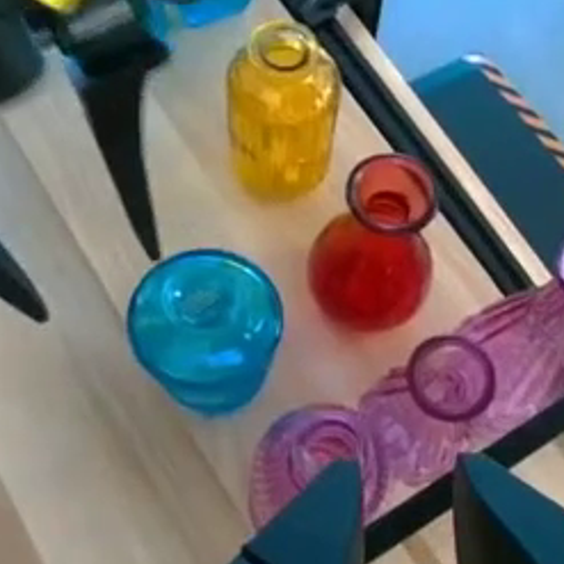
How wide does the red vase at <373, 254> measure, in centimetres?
Roughly 5.9 centimetres
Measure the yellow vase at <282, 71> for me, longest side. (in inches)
Roughly 3.7 inches
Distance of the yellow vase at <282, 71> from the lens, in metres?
Roughly 0.370 metres
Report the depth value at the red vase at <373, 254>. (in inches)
Roughly 14.5 inches
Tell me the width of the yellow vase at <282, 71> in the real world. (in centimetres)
Roughly 5.7 centimetres
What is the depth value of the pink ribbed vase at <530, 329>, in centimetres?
Roughly 32.4 centimetres
